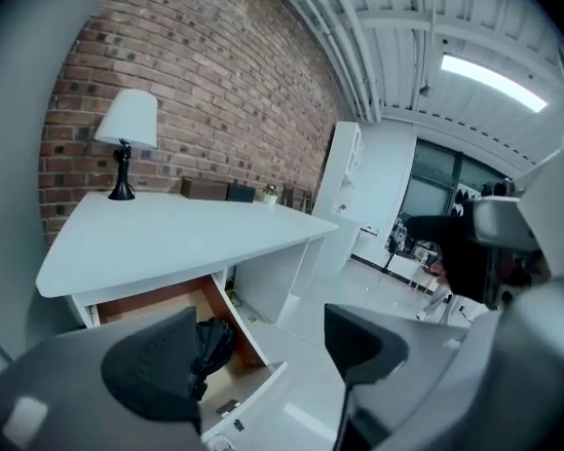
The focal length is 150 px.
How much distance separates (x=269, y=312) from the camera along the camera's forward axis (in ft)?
3.199

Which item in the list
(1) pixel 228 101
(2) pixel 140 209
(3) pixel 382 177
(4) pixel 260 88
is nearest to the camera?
(2) pixel 140 209

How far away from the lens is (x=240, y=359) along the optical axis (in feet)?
1.025

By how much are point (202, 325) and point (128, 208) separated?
15.45 inches

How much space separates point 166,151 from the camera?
0.559 m

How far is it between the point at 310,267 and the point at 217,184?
2.893ft

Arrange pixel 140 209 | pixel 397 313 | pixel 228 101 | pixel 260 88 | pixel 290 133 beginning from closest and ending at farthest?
pixel 140 209 → pixel 228 101 → pixel 260 88 → pixel 290 133 → pixel 397 313

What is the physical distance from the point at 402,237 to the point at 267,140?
9.296ft

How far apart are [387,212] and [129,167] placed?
10.582 ft

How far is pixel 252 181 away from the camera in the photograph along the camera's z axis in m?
1.080

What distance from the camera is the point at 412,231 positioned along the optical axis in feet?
7.986

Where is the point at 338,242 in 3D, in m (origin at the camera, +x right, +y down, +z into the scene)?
(0.705, 0.213, 1.878)

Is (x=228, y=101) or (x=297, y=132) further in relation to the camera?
(x=297, y=132)

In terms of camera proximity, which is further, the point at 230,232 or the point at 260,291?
the point at 260,291

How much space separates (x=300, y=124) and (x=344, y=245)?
1.413 meters

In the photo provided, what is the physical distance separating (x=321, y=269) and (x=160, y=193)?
1.920m

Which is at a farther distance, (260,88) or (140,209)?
(260,88)

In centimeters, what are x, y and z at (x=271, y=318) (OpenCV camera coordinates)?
(-6.3, 65.1, 97.0)

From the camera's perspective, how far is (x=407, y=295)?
6.385ft

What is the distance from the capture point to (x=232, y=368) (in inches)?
11.20

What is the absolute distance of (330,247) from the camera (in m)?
1.926

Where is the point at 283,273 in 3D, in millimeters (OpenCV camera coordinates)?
(8, 286, 891)

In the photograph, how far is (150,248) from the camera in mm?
210
